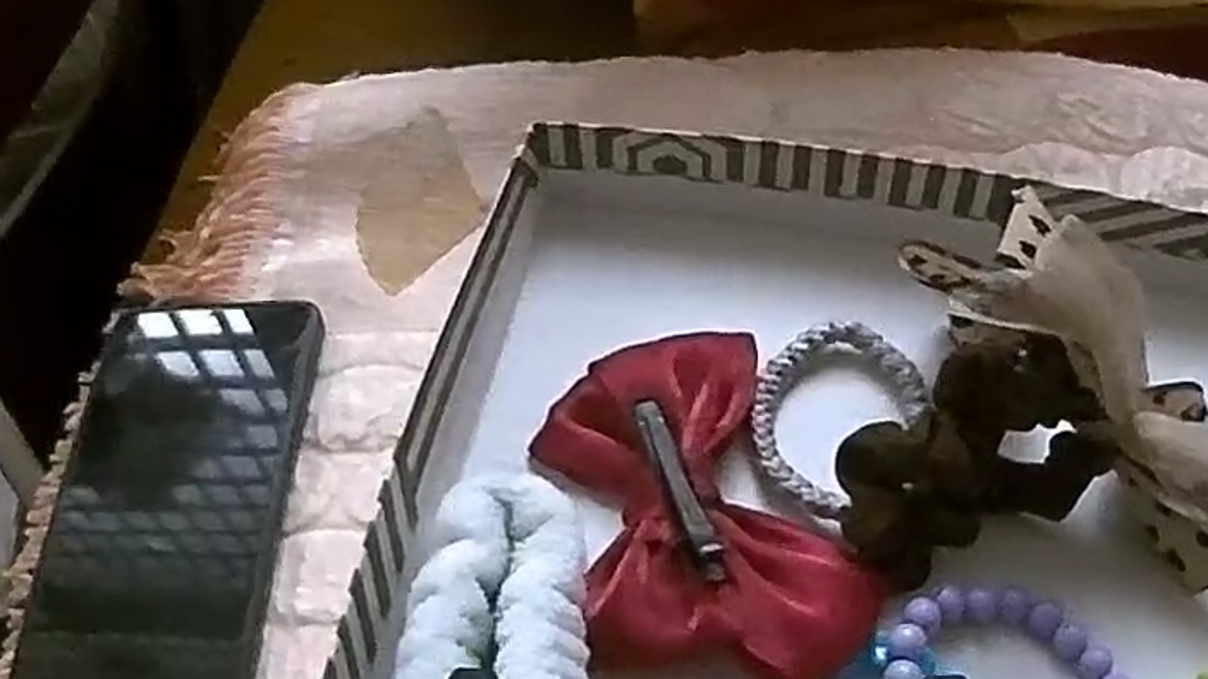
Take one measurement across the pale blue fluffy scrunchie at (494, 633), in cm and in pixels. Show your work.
Physical span ≈ 4.0 cm
Edge pixels: (393, 667), (586, 662)
Apparent span = √((586 - 393)² + (667 - 662)²) = 193 px
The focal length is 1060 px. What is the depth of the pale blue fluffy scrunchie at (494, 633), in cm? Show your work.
Distance from the camera = focal length · physical span / apparent span = 1060 · 4.0 / 193 = 22.0 cm
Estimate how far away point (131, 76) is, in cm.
47.8
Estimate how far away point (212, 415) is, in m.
0.285
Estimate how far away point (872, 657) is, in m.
0.250
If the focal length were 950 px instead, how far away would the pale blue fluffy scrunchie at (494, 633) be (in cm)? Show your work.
Distance from the camera = focal length · physical span / apparent span = 950 · 4.0 / 193 = 19.7 cm
